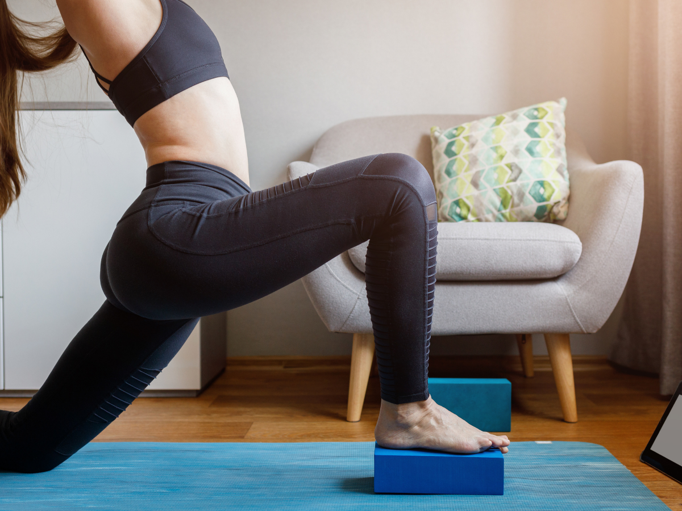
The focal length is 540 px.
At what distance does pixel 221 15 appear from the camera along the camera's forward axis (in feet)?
6.91

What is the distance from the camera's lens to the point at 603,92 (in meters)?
2.08

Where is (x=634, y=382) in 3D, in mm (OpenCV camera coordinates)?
(963, 418, 1725)

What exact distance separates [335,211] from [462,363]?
142 centimetres

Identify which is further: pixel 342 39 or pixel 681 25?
pixel 342 39

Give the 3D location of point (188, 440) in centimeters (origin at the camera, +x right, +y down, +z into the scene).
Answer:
(-35, 43, 127)

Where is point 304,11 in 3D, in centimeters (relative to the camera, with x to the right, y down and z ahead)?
(-14, -95, 210)

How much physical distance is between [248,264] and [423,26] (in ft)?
5.55

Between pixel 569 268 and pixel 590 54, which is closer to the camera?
pixel 569 268

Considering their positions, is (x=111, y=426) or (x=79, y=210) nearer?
(x=111, y=426)

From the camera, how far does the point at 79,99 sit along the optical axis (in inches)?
82.4

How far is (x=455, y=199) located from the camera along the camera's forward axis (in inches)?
66.1

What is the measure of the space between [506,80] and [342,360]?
1.27 meters

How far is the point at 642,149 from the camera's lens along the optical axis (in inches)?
72.9

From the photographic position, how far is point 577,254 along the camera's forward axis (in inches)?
52.1

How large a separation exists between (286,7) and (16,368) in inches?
61.7

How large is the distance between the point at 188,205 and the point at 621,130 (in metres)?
1.90

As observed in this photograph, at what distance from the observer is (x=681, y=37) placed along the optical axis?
1.63 metres

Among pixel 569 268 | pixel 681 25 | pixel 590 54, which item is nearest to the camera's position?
pixel 569 268

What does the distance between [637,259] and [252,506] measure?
1.53 meters

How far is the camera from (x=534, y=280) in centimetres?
134

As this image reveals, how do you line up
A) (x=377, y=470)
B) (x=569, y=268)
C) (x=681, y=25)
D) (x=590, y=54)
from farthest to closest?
(x=590, y=54), (x=681, y=25), (x=569, y=268), (x=377, y=470)

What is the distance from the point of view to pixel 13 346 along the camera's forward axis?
1.64m
